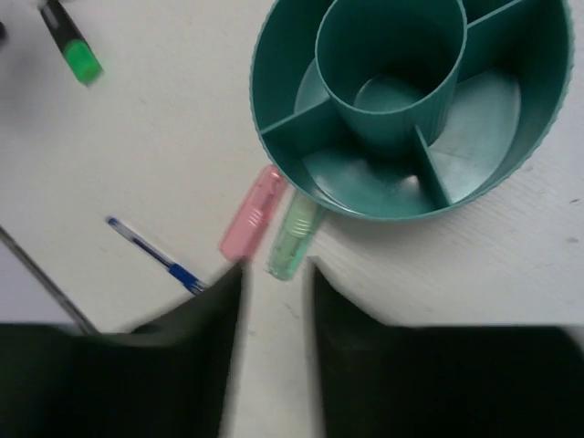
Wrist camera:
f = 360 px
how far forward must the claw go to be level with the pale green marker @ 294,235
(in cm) 8.5 centimeters.
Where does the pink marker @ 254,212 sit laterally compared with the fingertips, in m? Left by 0.025 meters.
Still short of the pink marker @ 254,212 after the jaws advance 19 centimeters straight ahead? No.
